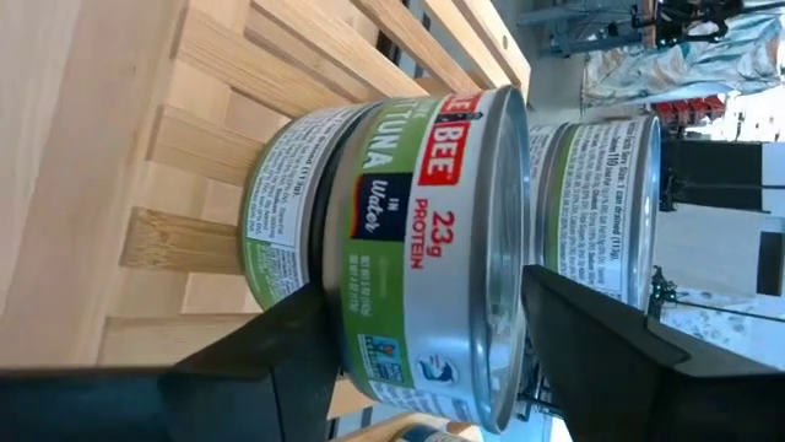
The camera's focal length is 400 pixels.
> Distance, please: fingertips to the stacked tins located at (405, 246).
Approx. 0.029 m
